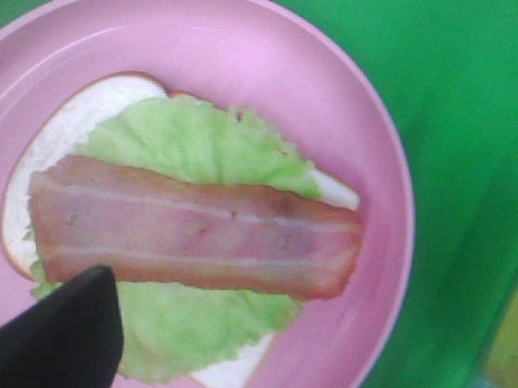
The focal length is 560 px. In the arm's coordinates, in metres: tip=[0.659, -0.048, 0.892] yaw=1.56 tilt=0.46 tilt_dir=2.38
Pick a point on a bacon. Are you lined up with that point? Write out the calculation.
Bacon: pixel (159, 228)
Going straight down, the gripper lands at: (221, 215)
Error right in the image ≈ -0.025 m
Error up in the image ≈ -0.004 m
Image right, in the arm's axes = (cos(yaw), sin(yaw)) = (cos(1.56), sin(1.56)) = (0.011, 1.000)
Image up, in the arm's axes = (-sin(yaw), cos(yaw)) = (-1.000, 0.011)
Move = error right × image right + error up × image up = -0.025 × (0.011, 1.000) + (-0.004) × (-1.000, 0.011) = (0.004, -0.025) m
Goal = tip + move = (0.659, -0.048) + (0.004, -0.025) = (0.663, -0.073) m
Distance to move = √(0.004² + (-0.025)²) = 0.025 m
Lined up (within 0.02 m)? 0.025 ≥ 0.02, so no
